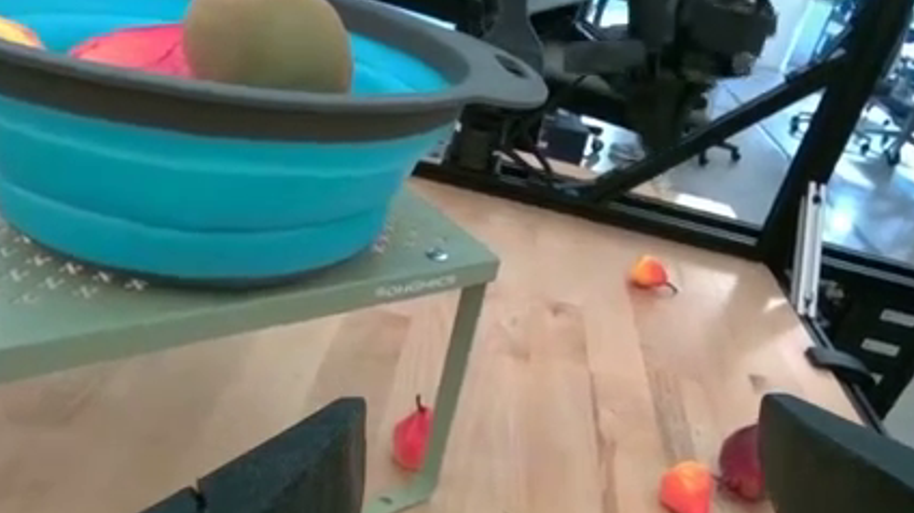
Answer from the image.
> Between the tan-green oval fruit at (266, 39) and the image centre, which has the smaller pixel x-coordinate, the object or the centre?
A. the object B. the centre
A
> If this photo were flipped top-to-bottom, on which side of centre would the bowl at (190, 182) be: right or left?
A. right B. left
B
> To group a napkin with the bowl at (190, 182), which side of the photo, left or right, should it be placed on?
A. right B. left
B
